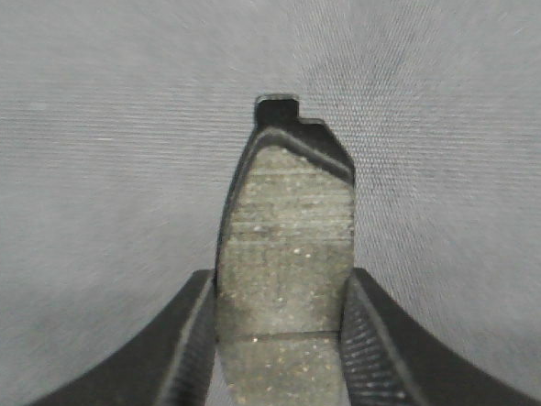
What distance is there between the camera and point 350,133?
201 millimetres

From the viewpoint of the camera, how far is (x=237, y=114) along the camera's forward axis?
0.212 meters

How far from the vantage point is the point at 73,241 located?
22.6 cm

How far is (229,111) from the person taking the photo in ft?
0.698

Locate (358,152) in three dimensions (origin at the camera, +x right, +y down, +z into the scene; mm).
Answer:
(39, -22, 200)

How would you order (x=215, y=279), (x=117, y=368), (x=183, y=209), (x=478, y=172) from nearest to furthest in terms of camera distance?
(x=117, y=368)
(x=215, y=279)
(x=478, y=172)
(x=183, y=209)

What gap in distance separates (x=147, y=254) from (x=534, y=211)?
172 millimetres

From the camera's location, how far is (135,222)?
22.1 centimetres

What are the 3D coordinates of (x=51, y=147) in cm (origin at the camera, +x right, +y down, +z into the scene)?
(-10.9, -2.8, 22.9)

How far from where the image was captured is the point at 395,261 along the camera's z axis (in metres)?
0.197

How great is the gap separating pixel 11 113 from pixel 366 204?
7.21 inches

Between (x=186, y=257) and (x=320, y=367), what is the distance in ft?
0.355

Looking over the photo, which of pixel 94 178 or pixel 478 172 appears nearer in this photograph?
pixel 478 172

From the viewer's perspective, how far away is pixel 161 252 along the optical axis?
0.714 feet

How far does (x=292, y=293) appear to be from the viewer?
0.117m

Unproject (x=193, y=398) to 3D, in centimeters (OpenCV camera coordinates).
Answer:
(-1.5, 3.7, 8.8)

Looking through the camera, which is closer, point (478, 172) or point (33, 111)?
point (478, 172)

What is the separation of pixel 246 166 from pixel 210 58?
12.3 centimetres

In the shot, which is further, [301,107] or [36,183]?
[36,183]

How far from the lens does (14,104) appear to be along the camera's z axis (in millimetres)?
233

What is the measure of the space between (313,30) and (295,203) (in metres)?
0.124

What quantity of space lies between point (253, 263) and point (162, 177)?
0.118 meters

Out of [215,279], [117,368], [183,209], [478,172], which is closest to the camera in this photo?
[117,368]
